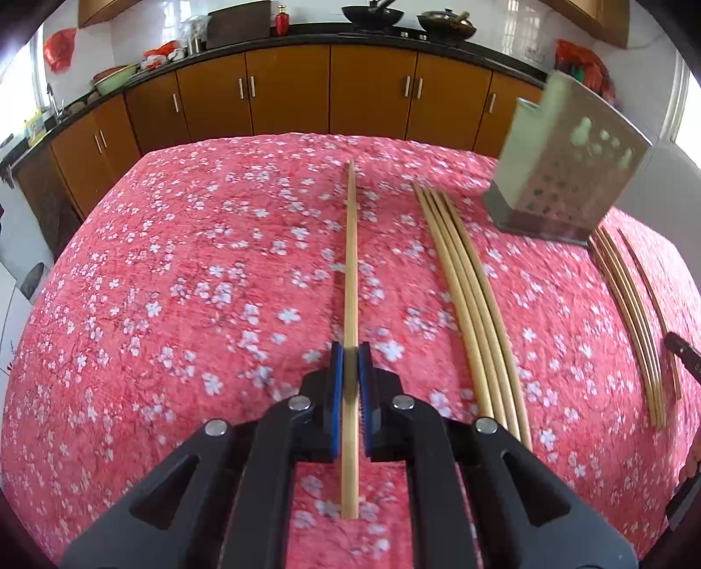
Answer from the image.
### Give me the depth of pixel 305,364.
12.7 cm

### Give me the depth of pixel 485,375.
12.2 cm

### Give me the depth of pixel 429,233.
19.0 cm

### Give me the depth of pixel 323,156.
25.3 cm

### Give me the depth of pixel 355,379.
12.0 cm

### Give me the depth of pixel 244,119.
107.6 cm

